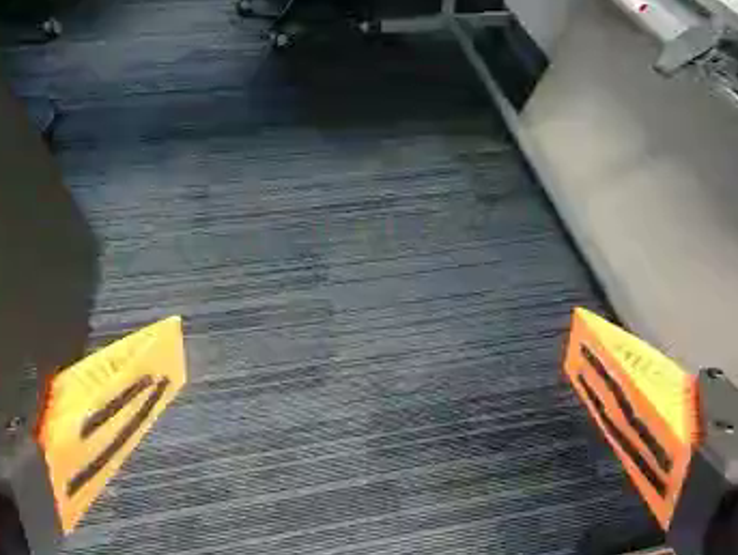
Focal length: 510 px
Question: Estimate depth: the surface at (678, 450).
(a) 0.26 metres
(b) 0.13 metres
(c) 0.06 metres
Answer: b

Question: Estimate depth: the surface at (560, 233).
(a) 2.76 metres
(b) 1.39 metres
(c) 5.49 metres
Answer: b

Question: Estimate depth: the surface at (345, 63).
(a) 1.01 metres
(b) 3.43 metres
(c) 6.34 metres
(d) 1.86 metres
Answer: d

